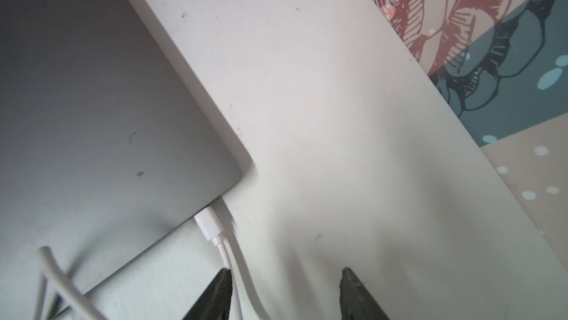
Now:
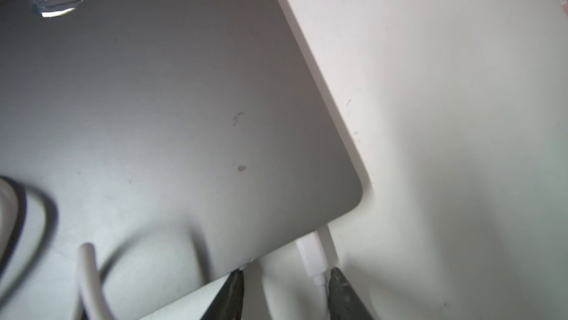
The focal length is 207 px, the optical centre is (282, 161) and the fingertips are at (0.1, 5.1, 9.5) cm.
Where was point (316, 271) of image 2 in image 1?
[213, 234]
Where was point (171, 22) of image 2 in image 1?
[66, 74]
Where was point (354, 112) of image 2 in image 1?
[236, 114]
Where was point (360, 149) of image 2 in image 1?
[243, 140]
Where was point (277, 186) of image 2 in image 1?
[173, 181]
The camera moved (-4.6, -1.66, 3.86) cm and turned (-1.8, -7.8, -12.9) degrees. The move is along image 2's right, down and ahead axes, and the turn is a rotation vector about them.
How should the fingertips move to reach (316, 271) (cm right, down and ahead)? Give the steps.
In image 1: (213, 234)
Lens distortion: small
Corrected for the turn = (213, 234) rotated by (1.8, 7.8, 12.9) degrees = (230, 211)
Disparity in x = 230 − 316 = -86 px
Pixels from centre = 230 − 282 = -52 px
Depth = (focal length × move right − pixels from centre × move ahead) ÷ disparity = (207 × (-4.6) − (-52) × 3.86) ÷ (-86) = (-952.2 − (-200.72)) ÷ (-86) = -751.48 ÷ (-86) = 8.7 cm
Right of the camera ≈ 1.4 cm
Down from the camera ≈ 4.3 cm
From the fingertips = (right, down, depth) − fingertips = (1.4, 4.3, 8.7) − (0.1, 5.1, 9.5) = (1.3, -0.8, -0.8) cm
Between the fingers? maybe
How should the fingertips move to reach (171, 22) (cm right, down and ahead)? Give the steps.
In image 1: (66, 74)
Lens distortion: small
Corrected for the turn = (66, 74) rotated by (1.8, 7.8, 12.9) degrees = (137, 38)
Disparity in x = 137 − 171 = -34 px
Pixels from centre = 137 − 282 = -145 px
Depth = (focal length × move right − pixels from centre × move ahead) ÷ disparity = (207 × (-4.6) − (-145) × 3.86) ÷ (-34) = (-952.2 − (-559.7)) ÷ (-34) = -392.5 ÷ (-34) = 11.5 cm
Right of the camera ≈ -6.2 cm
Down from the camera ≈ -7.2 cm
From the fingertips = (right, down, depth) − fingertips = (-6.2, -7.2, 11.5) − (0.1, 5.1, 9.5) = (-6.3, -12.3, 2.0) cm
Between the fingers? no
